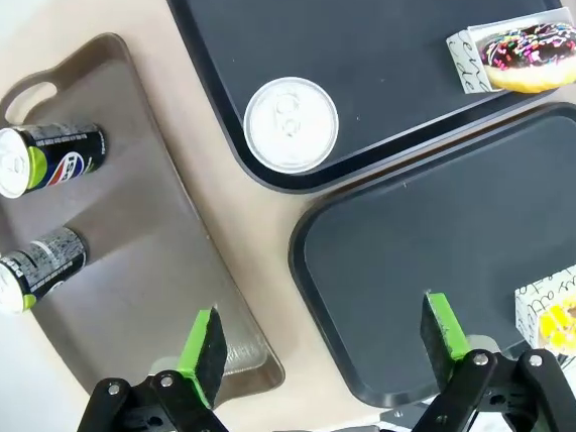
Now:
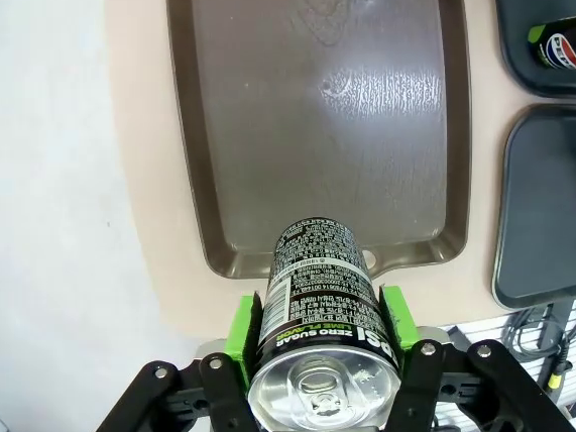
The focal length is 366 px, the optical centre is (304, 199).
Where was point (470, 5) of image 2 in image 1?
[193, 122]
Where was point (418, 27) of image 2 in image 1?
[149, 176]
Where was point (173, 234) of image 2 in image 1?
[77, 381]
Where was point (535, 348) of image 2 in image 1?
hidden
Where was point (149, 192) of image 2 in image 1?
[49, 354]
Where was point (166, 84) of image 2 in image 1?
hidden
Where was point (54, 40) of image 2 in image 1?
out of view
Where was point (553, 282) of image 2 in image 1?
hidden
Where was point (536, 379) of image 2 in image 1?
hidden
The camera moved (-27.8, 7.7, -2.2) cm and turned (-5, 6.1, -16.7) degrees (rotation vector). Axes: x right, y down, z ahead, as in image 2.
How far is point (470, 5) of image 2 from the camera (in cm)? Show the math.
In image 1: (193, 122)
Lens distortion: too large to triangulate
Depth ≈ 31.8 cm
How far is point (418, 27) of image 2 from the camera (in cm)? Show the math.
In image 1: (149, 176)
Lens distortion: too large to triangulate
Depth ≈ 32.7 cm
